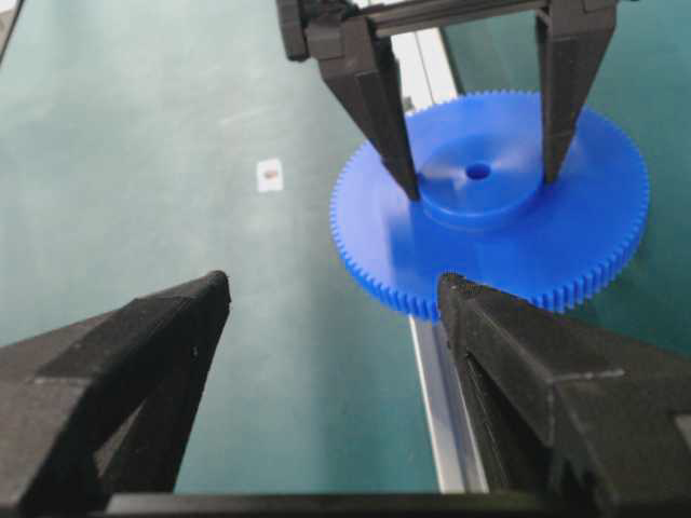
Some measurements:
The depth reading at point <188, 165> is 0.523 m.
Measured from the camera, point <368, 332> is 0.410 m away.
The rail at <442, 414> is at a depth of 0.357 m.
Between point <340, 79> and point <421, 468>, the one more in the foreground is point <340, 79>.
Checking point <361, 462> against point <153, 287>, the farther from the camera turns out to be point <153, 287>.
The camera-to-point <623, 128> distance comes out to 0.471 m.
